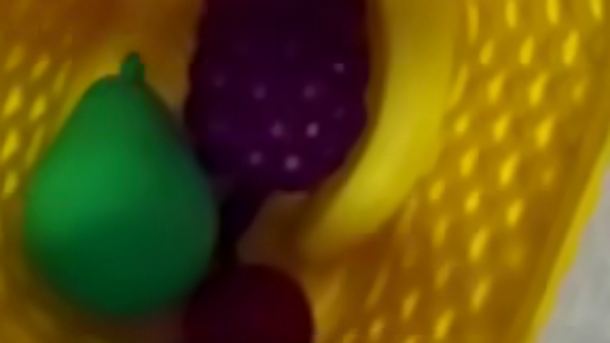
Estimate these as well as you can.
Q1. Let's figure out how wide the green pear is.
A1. The real width of the green pear is roughly 2.4 in.

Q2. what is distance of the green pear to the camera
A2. The range from the camera to the green pear is 9.4 in.

